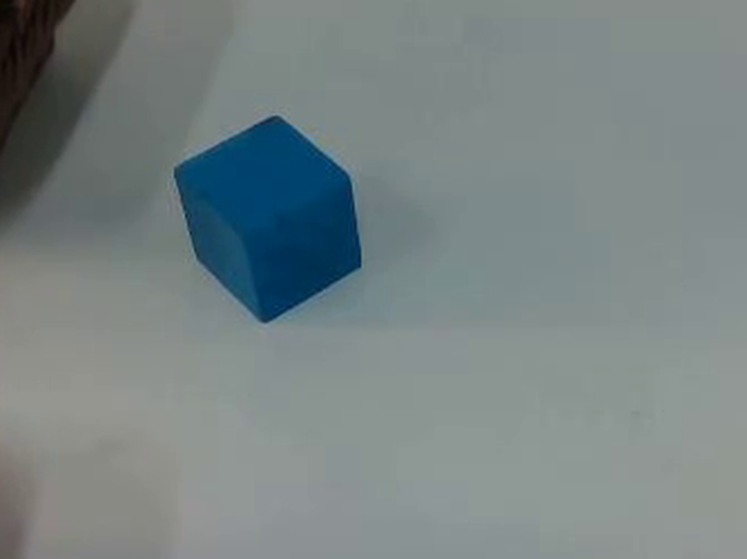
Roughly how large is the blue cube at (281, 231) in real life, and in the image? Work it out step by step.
Real size ≈ 6.7 cm
Edges: (227, 139), (316, 291)
Size in pixels = √((316 − 227)² + (291 − 139)²) = 176 px
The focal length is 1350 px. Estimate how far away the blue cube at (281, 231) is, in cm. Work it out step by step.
Distance from the camera = focal length × real size / size in pixels = 1350 × 6.7 / 176 = 51.4 cm
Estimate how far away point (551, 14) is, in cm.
64.6
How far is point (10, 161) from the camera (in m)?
0.599
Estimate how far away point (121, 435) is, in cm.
49.5
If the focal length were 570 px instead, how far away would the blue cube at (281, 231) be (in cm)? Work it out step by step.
Distance from the camera = focal length × real size / size in pixels = 570 × 6.7 / 176 = 21.7 cm
